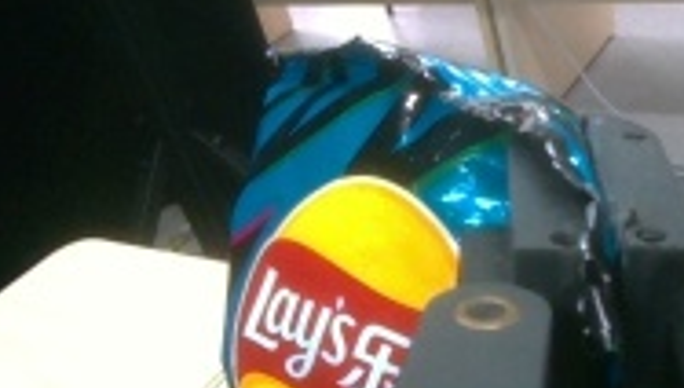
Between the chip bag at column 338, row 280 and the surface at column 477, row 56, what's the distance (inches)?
79.7 inches.
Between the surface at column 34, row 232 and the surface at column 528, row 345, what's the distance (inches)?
56.9 inches.
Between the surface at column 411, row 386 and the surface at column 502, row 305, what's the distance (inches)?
0.5 inches.
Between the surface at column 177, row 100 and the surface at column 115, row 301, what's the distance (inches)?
38.6 inches.
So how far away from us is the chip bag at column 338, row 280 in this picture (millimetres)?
128 millimetres.
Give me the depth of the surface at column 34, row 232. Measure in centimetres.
141.9 centimetres.
